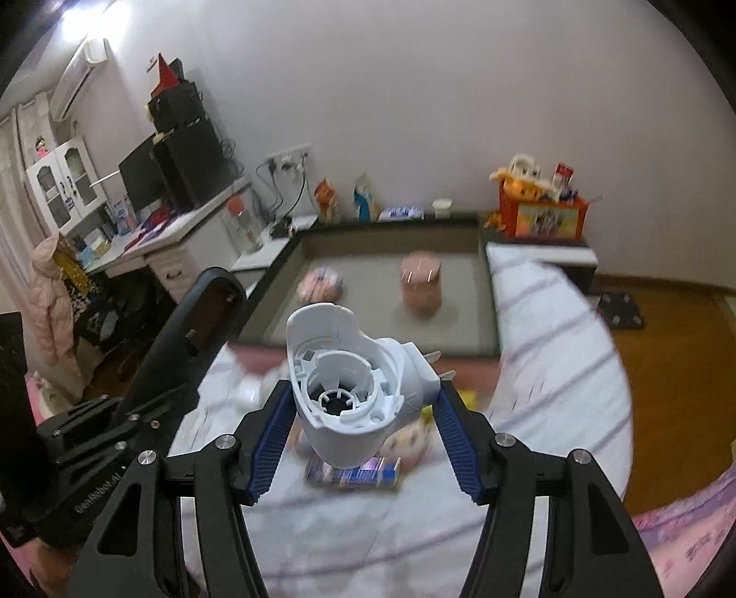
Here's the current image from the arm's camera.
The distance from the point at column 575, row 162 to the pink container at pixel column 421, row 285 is 45.2 inches.
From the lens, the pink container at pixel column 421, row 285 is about 11.5 inches away.
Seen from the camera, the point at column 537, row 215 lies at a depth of 32.3 inches.
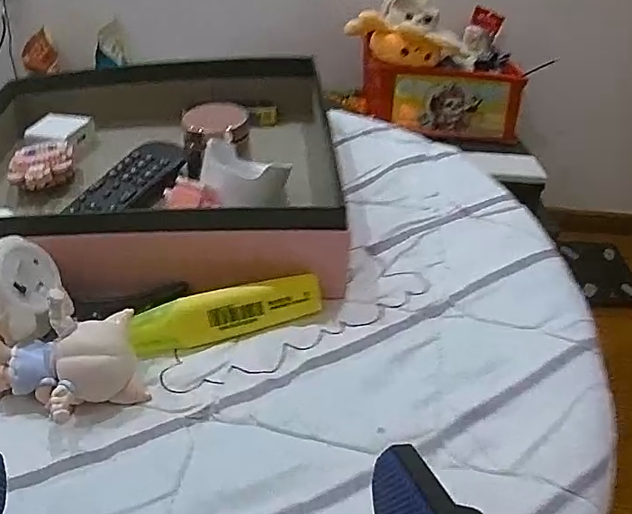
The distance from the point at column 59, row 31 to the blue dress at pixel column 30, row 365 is 46.5 inches.
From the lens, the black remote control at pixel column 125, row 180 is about 14.5 inches away.
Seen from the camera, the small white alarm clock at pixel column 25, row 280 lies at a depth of 10.0 inches.
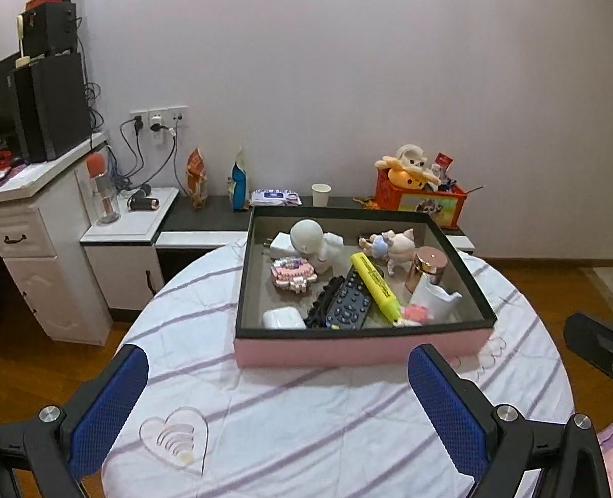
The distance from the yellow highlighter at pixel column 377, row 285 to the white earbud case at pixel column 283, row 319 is 4.7 inches.
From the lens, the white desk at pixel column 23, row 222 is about 26.3 inches away.
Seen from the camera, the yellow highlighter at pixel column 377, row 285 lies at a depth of 14.4 inches.
